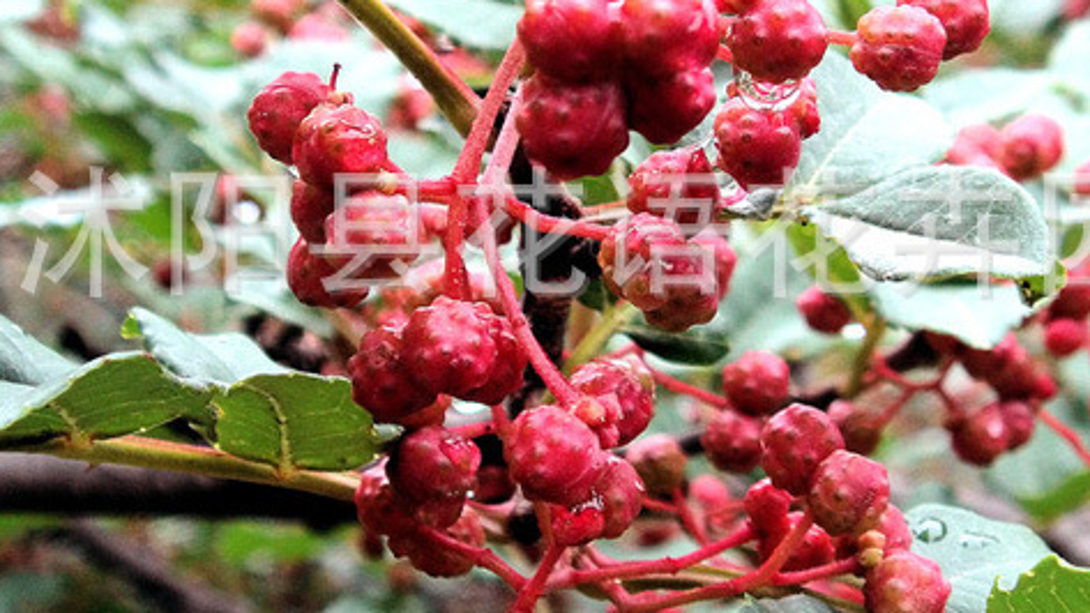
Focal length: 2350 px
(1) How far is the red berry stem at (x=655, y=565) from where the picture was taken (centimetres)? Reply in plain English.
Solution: Along the camera's viewing axis, the red berry stem at (x=655, y=565) is 14.3cm out.
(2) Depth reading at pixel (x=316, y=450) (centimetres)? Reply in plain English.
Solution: Pixel (x=316, y=450) lies at roughly 14.0cm from the camera.
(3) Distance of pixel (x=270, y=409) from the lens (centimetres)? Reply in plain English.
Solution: The distance from the camera to pixel (x=270, y=409) is 13.5cm.
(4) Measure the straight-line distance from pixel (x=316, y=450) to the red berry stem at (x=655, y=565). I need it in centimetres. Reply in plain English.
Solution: The distance of pixel (x=316, y=450) from the red berry stem at (x=655, y=565) is about 2.2cm.
